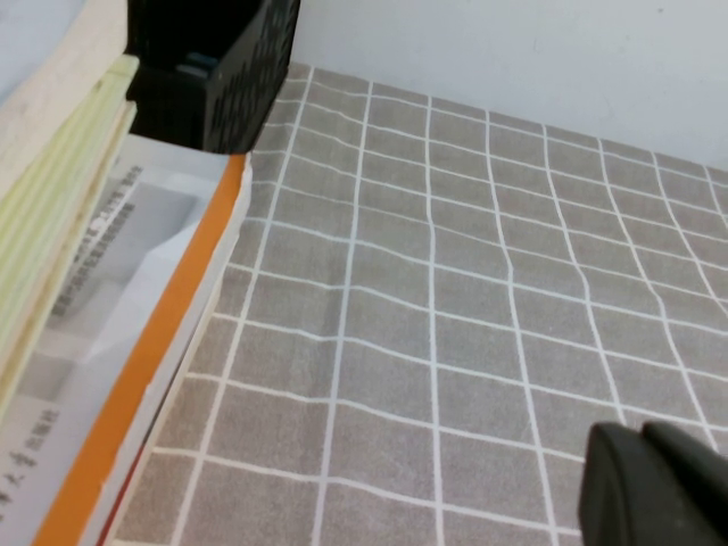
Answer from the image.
Query: Which of the point at (109, 348) and the point at (686, 320) is at the front, depth-wise?
Result: The point at (109, 348) sits closer.
Query: At which pixel can you see the orange-edged book, and how far away, in m? Not visible? Then just say none.
Result: (148, 377), 0.174 meters
Query: Determine whether the point at (568, 360) is located at a distance greater than 0.89 meters from the camera.
Result: No.
